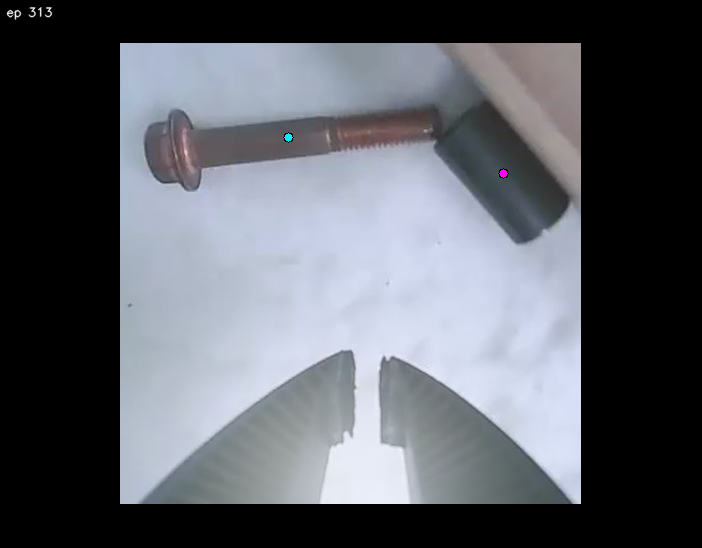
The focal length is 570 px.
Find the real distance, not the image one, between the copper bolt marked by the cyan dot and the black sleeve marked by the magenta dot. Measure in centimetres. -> The distance is about 5.6 centimetres.
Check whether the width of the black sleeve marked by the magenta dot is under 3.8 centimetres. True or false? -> true
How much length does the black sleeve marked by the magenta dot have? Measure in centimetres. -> Around 3.7 centimetres long.
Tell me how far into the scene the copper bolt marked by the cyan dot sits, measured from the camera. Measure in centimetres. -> About 15.0 centimetres.
